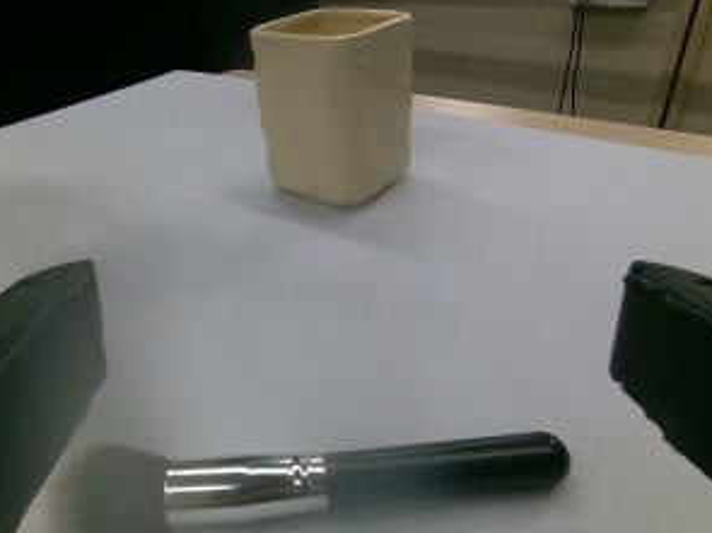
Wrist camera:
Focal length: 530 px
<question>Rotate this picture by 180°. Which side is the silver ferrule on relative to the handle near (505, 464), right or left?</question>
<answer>right</answer>
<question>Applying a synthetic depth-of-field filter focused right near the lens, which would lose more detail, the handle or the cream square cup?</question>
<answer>the cream square cup</answer>
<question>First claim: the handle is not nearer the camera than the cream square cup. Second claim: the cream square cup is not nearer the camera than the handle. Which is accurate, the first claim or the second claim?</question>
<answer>the second claim</answer>
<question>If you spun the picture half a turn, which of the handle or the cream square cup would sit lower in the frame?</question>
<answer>the cream square cup</answer>
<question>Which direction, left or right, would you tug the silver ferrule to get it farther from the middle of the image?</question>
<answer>left</answer>
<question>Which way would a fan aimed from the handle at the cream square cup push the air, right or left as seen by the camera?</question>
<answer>left</answer>
